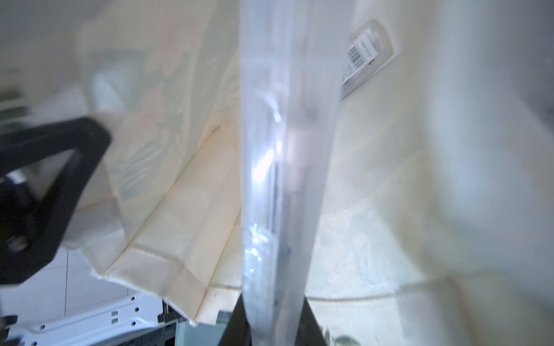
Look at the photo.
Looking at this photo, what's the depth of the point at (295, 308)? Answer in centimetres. 7.7 centimetres.
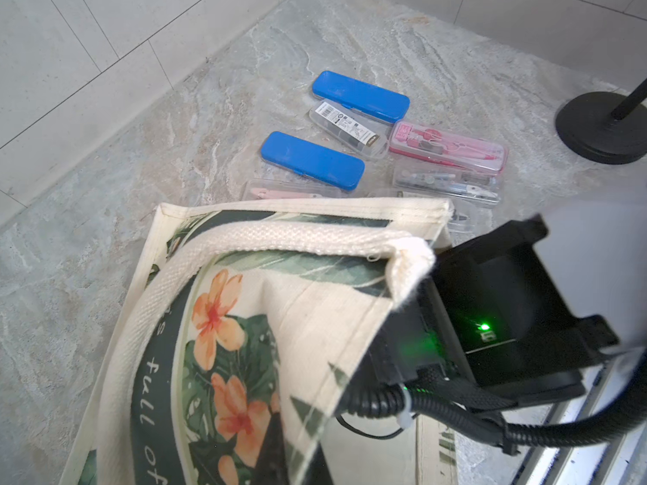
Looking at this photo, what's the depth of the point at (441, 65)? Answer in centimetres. 53.1 centimetres.
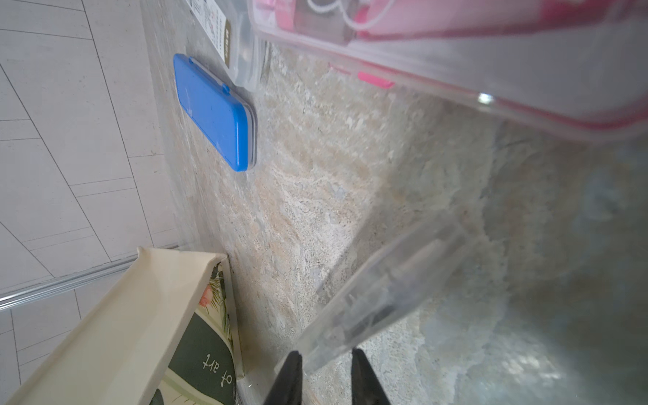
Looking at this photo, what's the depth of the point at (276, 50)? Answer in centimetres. 14.4 centimetres.
